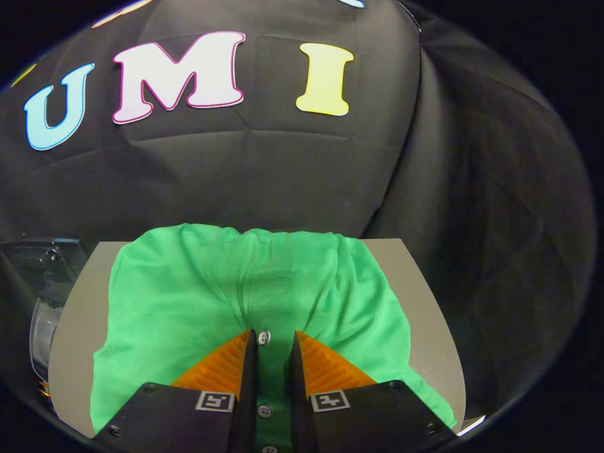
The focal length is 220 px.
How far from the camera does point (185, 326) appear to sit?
4.86 inches

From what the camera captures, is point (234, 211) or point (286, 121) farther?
point (234, 211)

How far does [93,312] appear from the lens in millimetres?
130

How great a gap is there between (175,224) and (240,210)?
225 millimetres

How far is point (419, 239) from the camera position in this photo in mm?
674

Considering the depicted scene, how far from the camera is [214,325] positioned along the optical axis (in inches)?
5.08

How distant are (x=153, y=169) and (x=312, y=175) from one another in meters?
0.473

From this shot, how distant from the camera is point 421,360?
0.145 metres

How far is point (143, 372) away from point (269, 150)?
0.618m

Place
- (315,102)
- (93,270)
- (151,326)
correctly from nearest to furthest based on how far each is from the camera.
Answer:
(151,326), (93,270), (315,102)

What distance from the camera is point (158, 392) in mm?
49

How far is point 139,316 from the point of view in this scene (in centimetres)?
11.9

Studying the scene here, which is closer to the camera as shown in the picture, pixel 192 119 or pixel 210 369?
pixel 210 369

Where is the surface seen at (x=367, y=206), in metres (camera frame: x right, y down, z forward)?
(0.237, -0.086, 0.779)

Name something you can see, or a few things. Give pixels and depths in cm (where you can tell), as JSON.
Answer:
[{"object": "dark washing machine", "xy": [46, 275]}, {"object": "grey table", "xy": [428, 317], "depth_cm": 18.5}, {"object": "green button-up shirt", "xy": [188, 302], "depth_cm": 13.8}, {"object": "white button", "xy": [263, 337], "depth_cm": 12.4}]

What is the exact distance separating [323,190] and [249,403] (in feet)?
2.281

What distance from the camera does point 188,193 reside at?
1.957 feet

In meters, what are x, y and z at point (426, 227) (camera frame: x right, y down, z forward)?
(0.402, -0.005, 0.643)
